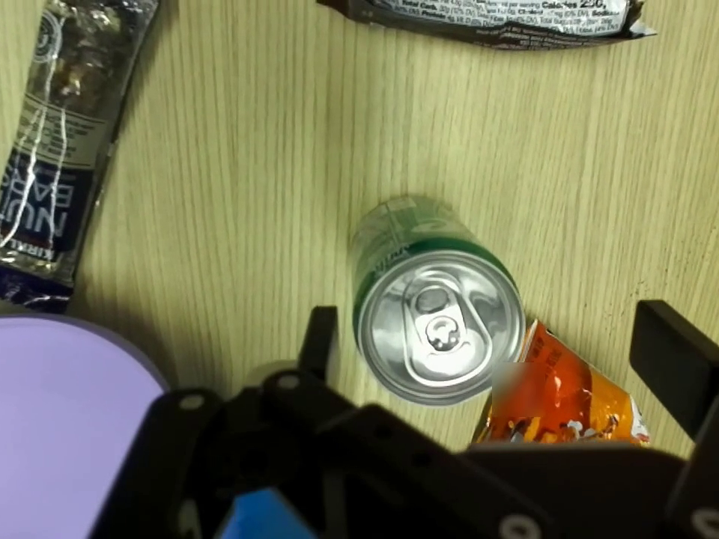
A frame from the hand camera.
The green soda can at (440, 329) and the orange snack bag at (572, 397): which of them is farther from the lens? the orange snack bag
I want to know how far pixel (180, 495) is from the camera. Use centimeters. 8.6cm
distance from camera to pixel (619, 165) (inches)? 10.6in
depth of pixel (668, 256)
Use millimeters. 283mm
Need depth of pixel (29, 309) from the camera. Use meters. 0.275m
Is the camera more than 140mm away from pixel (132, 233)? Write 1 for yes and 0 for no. 1
